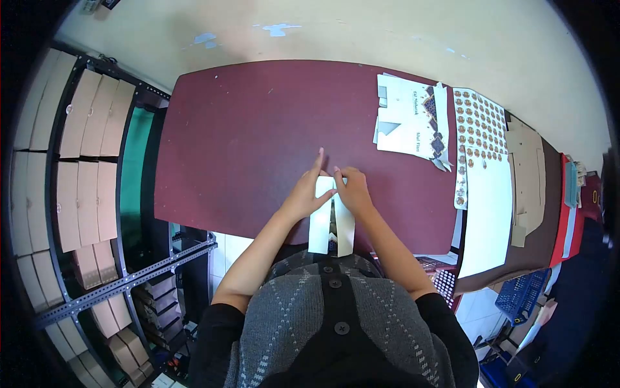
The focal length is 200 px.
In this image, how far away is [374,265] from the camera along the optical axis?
486 millimetres

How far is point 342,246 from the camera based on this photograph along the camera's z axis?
444 millimetres

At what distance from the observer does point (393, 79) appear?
0.56 m

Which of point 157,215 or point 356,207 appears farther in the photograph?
point 157,215

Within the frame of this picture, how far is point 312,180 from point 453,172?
51.4cm

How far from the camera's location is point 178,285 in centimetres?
141.7

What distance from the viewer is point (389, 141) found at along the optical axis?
573 millimetres

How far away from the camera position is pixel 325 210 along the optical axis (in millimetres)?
465

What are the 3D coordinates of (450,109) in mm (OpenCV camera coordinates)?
(503, -321, 548)

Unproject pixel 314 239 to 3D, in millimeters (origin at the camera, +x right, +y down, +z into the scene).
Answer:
(1, 101, 466)

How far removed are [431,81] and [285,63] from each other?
1.788ft

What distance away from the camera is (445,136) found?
549 millimetres

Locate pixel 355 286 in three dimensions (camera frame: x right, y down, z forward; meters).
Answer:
(0.064, 0.137, 0.278)

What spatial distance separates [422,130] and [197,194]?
808 mm

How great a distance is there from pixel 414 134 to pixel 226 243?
143.4 centimetres

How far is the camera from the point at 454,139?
55.3cm

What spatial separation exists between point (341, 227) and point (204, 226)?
49.6cm

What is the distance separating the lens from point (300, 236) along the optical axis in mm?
603

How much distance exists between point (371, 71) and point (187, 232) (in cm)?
156.3
